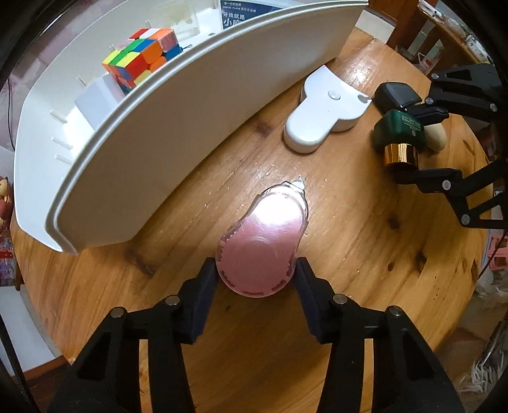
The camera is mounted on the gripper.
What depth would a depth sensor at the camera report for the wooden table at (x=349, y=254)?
4.8 inches
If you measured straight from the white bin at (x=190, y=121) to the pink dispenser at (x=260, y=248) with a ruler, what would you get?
3.0 inches
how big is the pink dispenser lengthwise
2.8 inches
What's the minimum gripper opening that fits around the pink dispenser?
1.6 inches
